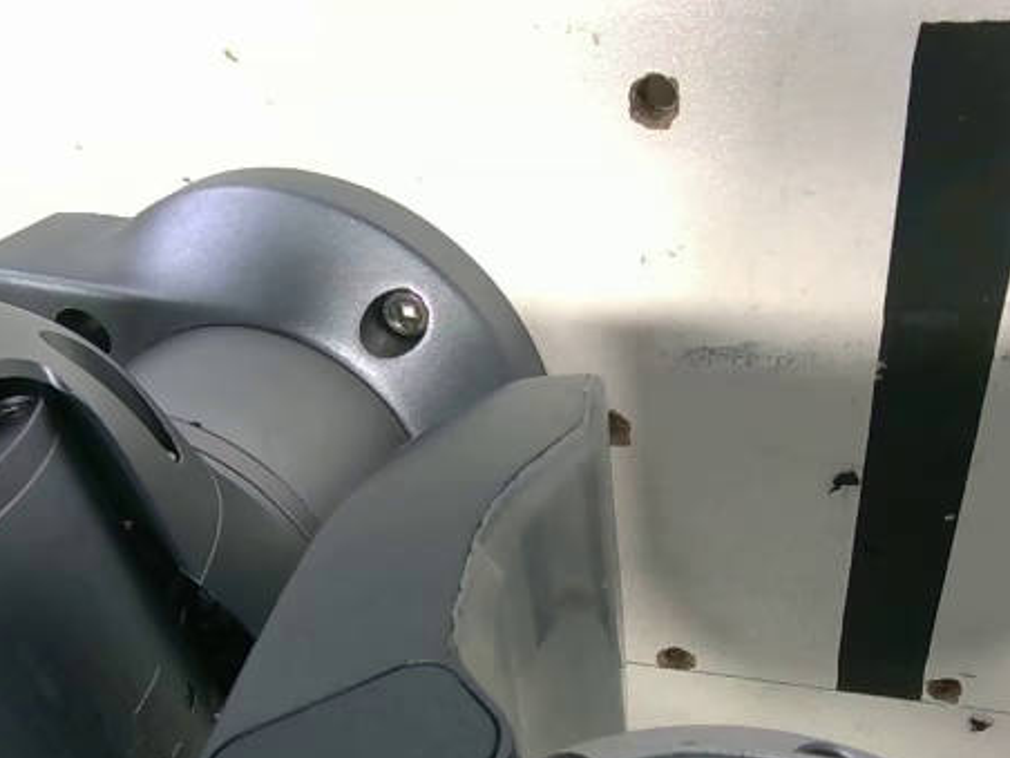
Can you tell how far the straight black tape strip located at (953, 329) is from the camera? Tell me briefly. 0.157 m, roughly.
Can you estimate how wide the straight black tape strip located at (953, 329) actually is? Tell me briefly. 0.020 m
